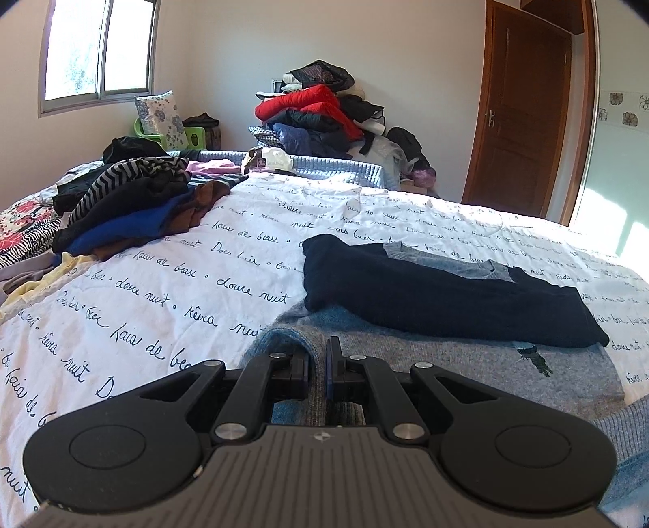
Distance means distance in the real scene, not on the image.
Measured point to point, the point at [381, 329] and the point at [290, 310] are 9.6 cm apart.
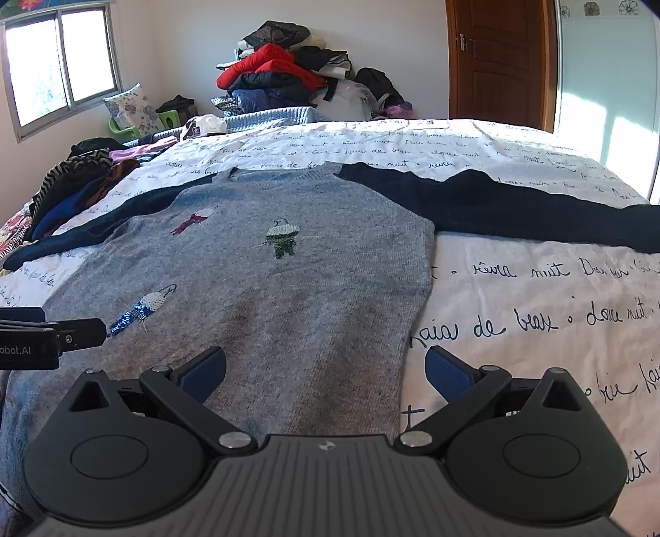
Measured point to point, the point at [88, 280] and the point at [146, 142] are 117.0 cm apart.
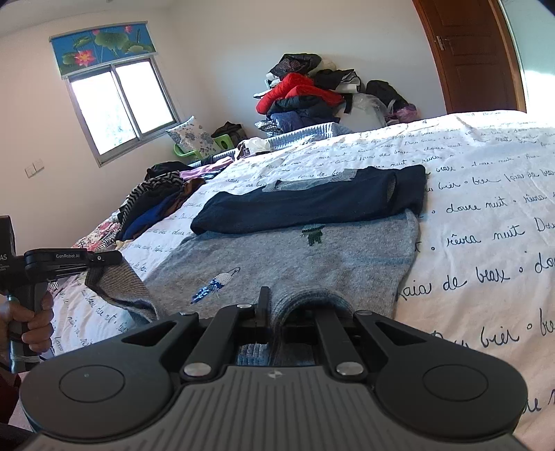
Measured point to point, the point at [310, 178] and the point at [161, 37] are 320.7 cm apart.
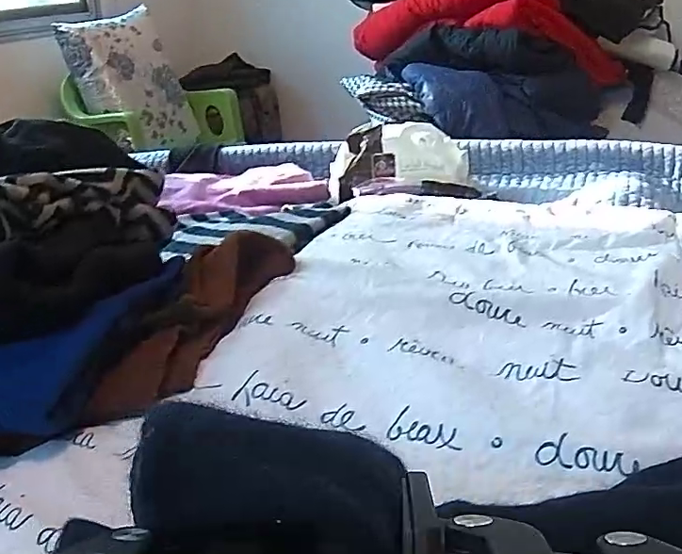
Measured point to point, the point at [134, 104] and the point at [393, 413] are 197.1 cm apart.
